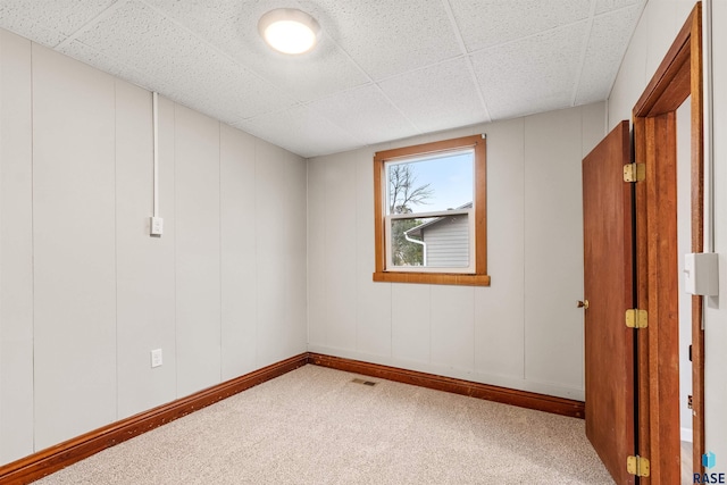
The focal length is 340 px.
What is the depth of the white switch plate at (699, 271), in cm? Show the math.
Opposite edges: (701, 252), (702, 296)
Actual size: about 12.3 cm
Size in pixels = sqrt((702 - 701)^2 + (296 - 252)^2) = 44 px
Depth = focal length * actual size / size in pixels = 340 * 12.3 / 44 = 95.0 cm
